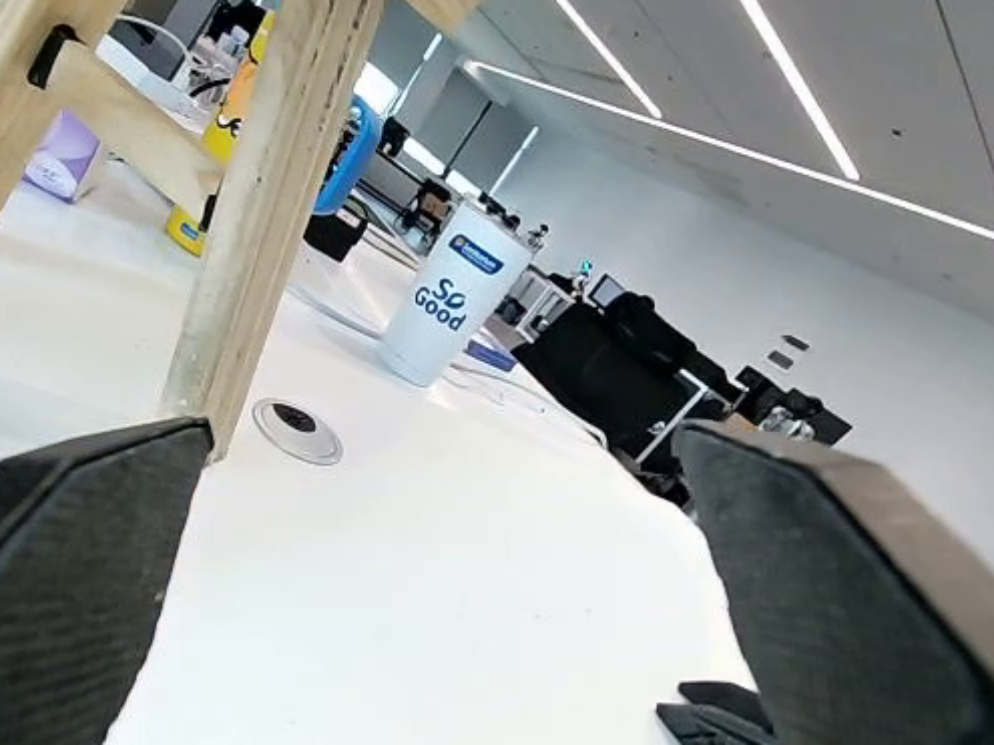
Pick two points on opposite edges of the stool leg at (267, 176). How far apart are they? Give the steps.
Physical span ~ 3.1 cm
Opposite edges: (229, 165), (315, 191)
Span in pixels = sqrt((315 - 229)**2 + (191 - 165)**2) = 90 px
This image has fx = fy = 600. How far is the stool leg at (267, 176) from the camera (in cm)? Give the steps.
Depth = focal length * physical span / span in pixels = 600 * 3.1 / 90 = 20.7 cm
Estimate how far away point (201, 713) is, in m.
0.173
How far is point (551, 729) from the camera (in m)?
0.262
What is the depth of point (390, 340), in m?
0.585
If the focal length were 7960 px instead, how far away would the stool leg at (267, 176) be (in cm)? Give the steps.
Depth = focal length * physical span / span in pixels = 7960 * 3.1 / 90 = 274.2 cm
